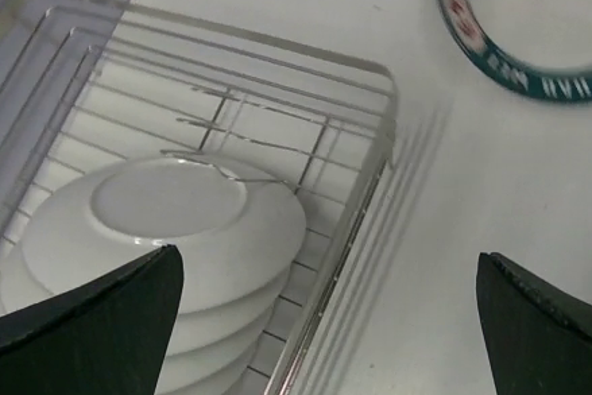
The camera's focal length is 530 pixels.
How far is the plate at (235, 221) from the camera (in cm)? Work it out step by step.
Real size ≈ 19.4 cm
Opposite edges: (23, 239), (305, 230)
Apparent size = √((305 - 23)² + (239 - 230)²) = 282 px
Depth = focal length · real size / apparent size = 530 · 19.4 / 282 = 36.5 cm
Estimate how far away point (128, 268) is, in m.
0.123
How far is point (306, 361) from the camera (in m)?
0.429
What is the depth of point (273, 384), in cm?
37.2
